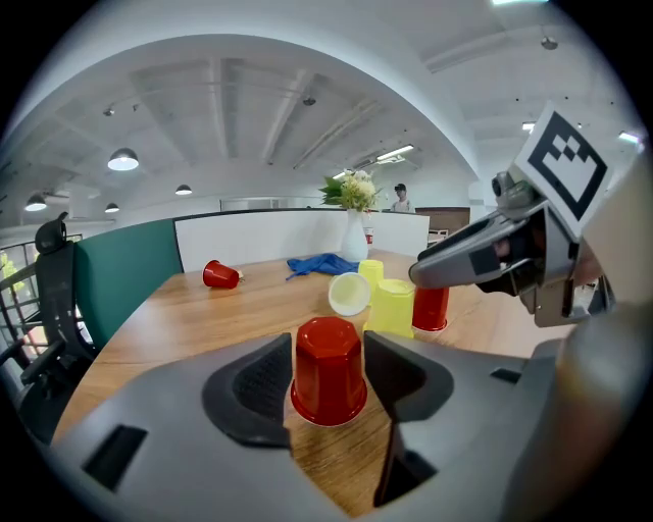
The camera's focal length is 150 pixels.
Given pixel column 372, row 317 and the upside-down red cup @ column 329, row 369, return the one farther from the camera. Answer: pixel column 372, row 317
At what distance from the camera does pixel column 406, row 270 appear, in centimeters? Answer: 48.0cm from the camera.
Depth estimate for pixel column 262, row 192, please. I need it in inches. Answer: It's about 190.0in away.
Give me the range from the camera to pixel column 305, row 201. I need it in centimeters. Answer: About 558.9cm.
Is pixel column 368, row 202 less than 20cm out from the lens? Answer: No
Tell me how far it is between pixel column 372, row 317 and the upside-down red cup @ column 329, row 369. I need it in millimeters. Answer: Somewhere around 125mm.
